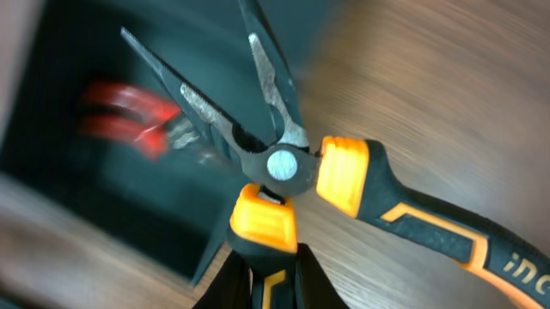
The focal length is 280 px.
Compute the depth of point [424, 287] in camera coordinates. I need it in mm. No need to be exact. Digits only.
281
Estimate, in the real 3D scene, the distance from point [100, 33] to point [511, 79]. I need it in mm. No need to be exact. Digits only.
379
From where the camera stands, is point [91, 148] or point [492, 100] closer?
point [492, 100]
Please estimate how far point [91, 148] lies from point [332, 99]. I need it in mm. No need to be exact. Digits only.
257
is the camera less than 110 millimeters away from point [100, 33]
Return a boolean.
False
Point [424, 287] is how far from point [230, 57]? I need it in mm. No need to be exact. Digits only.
299
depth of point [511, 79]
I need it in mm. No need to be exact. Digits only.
240
